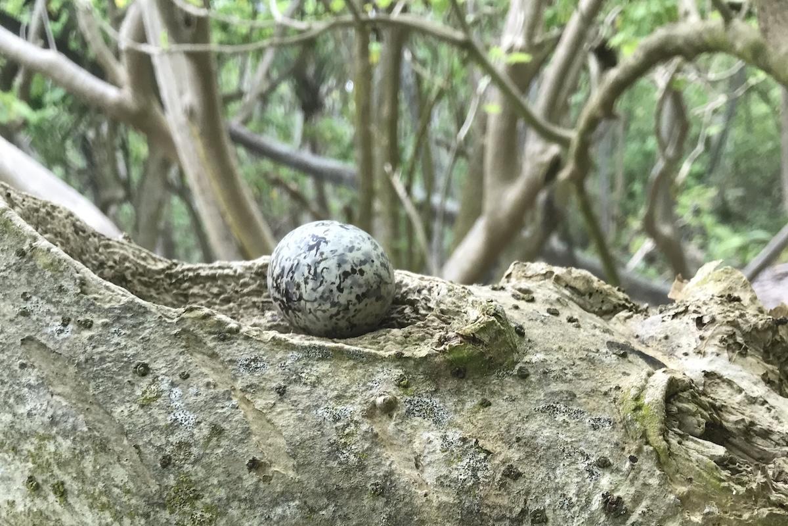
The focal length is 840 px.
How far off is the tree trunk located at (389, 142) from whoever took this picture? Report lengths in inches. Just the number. 74.7
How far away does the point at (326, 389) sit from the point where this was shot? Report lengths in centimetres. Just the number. 85.4
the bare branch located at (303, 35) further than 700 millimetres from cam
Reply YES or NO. YES
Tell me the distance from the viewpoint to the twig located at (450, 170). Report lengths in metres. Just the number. 1.973
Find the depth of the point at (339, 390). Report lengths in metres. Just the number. 0.854
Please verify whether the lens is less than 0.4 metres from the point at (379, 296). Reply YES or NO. NO
